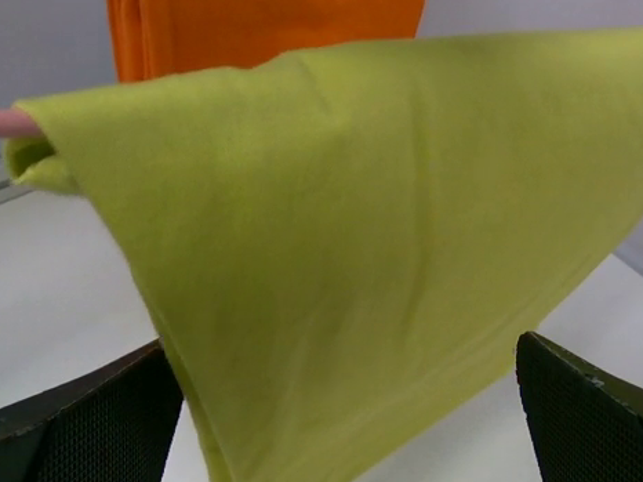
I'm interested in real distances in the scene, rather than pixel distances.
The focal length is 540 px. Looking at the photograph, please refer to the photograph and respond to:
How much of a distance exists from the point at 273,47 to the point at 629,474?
1.075 ft

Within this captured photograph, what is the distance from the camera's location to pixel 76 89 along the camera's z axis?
2.292 ft

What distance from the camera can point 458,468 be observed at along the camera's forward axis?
42.0 centimetres

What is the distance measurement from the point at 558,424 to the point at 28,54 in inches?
27.29

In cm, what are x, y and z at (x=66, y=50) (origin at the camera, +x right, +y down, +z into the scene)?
(-29.6, -22.1, 66.3)

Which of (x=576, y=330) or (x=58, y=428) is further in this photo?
(x=576, y=330)

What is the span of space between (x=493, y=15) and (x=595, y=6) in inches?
4.73

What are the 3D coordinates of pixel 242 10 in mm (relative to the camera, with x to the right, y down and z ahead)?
(-46, -136, 330)

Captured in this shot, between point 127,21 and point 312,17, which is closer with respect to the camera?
point 127,21

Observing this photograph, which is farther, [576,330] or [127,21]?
[576,330]

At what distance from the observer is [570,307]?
533 mm

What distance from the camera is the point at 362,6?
393mm

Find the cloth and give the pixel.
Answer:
[377, 241]

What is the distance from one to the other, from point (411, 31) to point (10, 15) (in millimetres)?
437

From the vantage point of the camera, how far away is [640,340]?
51.2 cm

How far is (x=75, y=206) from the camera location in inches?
22.83

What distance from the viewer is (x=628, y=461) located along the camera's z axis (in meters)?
0.084

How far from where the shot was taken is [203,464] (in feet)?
1.366
